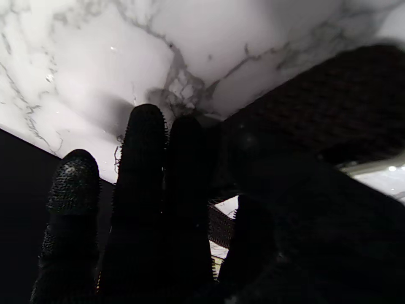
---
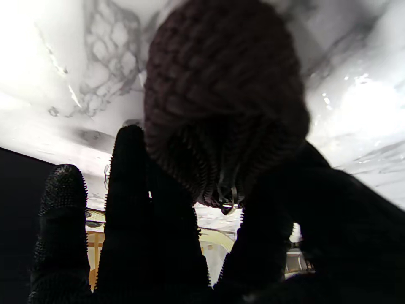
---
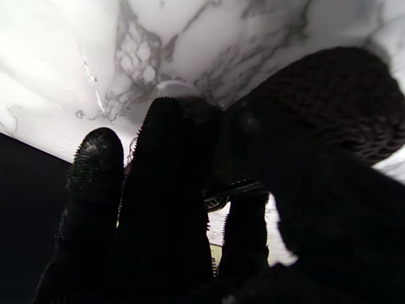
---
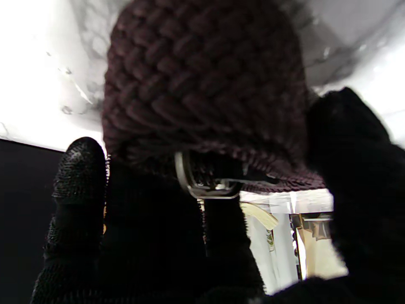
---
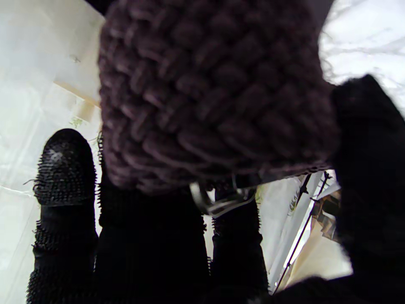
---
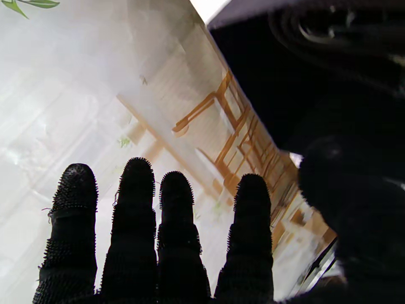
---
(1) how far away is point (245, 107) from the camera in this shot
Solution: 65.5 cm from the camera.
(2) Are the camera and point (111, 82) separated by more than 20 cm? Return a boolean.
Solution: True
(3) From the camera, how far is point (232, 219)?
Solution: It's 74.0 cm away.
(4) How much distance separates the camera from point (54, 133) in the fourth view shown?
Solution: It's about 12.6 cm away.
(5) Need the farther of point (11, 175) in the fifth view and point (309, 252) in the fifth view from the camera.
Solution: Point (309, 252) in the fifth view is further away.
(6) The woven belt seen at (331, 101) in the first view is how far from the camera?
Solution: That's 9.0 cm.
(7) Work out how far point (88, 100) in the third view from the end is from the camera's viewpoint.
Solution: Point (88, 100) in the third view from the end sits about 9.6 cm away.
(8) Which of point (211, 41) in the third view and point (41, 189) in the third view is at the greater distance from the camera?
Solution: I think point (41, 189) in the third view.
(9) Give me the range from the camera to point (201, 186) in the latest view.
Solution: About 60.4 cm from the camera.
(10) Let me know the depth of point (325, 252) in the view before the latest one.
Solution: The depth is 259.7 cm.
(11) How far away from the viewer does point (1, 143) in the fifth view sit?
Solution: Somewhere near 35.3 cm.
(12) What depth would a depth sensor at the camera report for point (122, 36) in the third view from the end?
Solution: Depth: 6.0 cm.
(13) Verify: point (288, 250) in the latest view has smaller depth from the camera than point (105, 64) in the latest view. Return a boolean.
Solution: False
